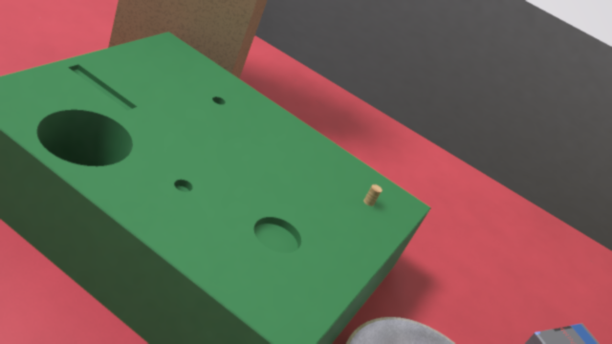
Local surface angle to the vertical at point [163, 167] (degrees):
90
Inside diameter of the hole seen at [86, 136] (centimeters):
4
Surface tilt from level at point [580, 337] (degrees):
0
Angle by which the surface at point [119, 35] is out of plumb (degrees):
0
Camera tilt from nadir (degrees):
57
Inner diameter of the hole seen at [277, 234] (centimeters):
2
